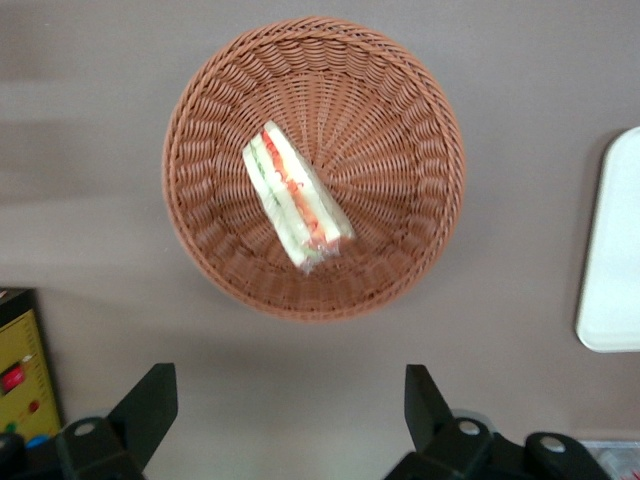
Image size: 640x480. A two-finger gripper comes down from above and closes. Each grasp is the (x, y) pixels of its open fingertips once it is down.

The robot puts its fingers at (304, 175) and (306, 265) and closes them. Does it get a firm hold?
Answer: No

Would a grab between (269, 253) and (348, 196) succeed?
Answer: Yes

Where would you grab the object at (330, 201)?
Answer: [[258, 218], [329, 178]]

